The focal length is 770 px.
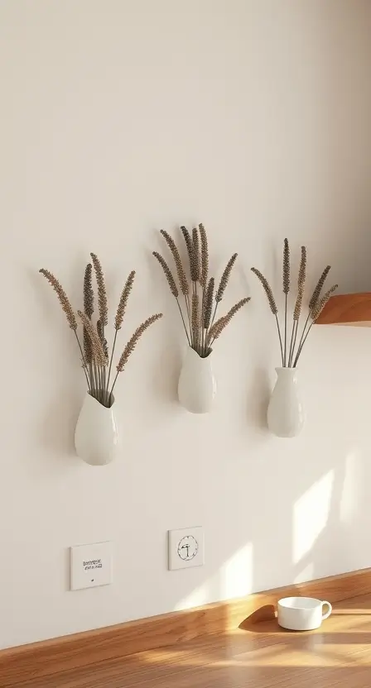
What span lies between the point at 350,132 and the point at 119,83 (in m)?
0.67

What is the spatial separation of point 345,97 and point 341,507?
3.38 feet

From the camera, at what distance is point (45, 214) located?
4.72ft

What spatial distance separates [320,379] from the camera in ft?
6.10

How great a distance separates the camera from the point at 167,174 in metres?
1.61

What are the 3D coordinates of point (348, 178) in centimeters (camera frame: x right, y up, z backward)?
(41, 42, -193)

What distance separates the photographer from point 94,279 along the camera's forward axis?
150 cm

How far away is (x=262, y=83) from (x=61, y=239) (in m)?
0.66

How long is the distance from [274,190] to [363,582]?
39.0 inches

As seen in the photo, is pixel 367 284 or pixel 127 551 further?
pixel 367 284

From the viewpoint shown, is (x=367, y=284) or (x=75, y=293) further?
(x=367, y=284)

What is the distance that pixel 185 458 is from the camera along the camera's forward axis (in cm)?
163

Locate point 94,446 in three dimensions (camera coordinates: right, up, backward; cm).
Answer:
(-17, -19, -141)

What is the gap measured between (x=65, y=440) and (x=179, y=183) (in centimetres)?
59

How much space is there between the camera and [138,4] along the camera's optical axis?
158 centimetres

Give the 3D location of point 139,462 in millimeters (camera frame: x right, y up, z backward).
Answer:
(-93, -242, -1559)

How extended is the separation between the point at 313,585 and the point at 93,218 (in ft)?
3.27

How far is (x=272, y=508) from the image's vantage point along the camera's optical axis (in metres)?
1.77

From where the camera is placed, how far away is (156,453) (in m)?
1.58

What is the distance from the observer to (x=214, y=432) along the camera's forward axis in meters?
1.67

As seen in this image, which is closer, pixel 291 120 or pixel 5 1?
pixel 5 1
